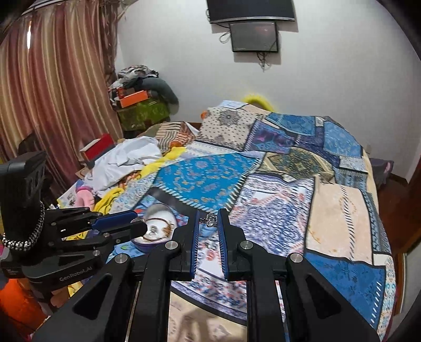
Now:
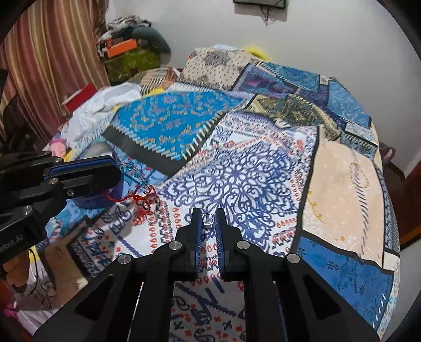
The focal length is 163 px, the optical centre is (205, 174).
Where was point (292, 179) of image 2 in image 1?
[298, 220]
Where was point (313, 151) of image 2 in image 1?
[311, 199]
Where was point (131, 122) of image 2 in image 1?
[175, 185]
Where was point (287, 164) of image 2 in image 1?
[294, 211]
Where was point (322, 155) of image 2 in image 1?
[317, 199]
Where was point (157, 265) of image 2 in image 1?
on the gripper
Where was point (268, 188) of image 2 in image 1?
[284, 228]
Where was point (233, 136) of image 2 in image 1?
[256, 194]
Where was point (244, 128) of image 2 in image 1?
[263, 187]
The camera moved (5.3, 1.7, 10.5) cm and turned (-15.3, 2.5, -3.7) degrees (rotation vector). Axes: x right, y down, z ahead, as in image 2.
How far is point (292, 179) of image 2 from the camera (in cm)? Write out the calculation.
Same point in image 1: (298, 220)
Lens distortion: too large to triangulate
Depth: about 15.9 cm
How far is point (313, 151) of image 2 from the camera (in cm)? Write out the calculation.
Same point in image 1: (311, 199)
Lens distortion: too large to triangulate
Depth: about 18.1 cm
